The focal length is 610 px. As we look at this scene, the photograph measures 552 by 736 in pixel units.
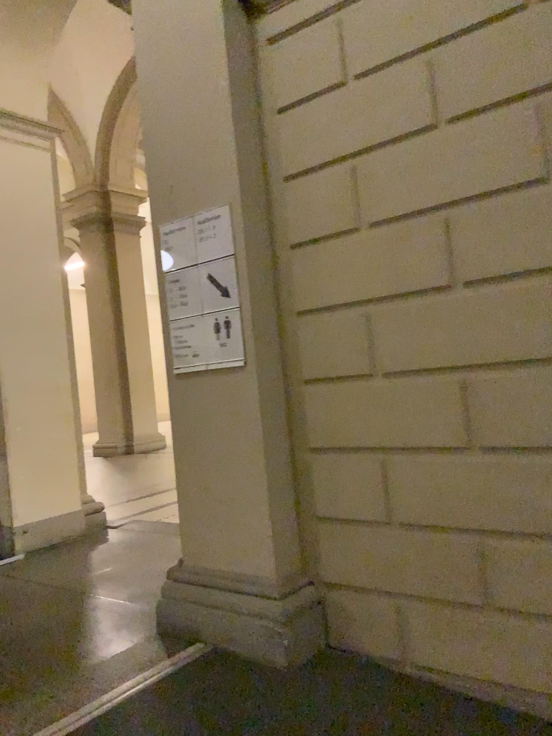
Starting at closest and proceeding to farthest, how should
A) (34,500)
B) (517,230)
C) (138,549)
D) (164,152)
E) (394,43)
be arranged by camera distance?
(517,230), (394,43), (164,152), (138,549), (34,500)

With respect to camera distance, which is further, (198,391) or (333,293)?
(198,391)

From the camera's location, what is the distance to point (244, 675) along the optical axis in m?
2.29

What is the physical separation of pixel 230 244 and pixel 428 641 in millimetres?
1710

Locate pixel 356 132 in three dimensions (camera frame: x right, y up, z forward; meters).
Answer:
(0.31, 0.87, 2.33)

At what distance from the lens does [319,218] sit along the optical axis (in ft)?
8.05

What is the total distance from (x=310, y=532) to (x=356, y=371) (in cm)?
71

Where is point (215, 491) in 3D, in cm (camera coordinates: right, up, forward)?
(-26, -57, 265)

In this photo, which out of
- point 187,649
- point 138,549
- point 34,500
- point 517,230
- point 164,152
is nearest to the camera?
point 517,230

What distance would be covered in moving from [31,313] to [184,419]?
2.42 metres

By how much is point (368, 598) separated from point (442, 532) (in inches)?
17.2

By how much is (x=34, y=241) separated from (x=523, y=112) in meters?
3.77

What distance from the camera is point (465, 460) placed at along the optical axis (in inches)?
83.4

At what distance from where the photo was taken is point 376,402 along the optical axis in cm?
233

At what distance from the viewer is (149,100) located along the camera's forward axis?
2.82 metres

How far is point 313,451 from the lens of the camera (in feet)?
8.23

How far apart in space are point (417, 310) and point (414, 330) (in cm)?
7

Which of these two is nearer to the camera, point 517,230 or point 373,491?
point 517,230

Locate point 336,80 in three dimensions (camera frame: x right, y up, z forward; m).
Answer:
(0.24, 1.09, 2.38)

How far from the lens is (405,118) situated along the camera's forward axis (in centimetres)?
221

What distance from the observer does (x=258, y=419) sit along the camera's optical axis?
2.48 meters

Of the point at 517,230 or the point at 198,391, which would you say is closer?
the point at 517,230

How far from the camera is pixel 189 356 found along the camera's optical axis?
269 centimetres
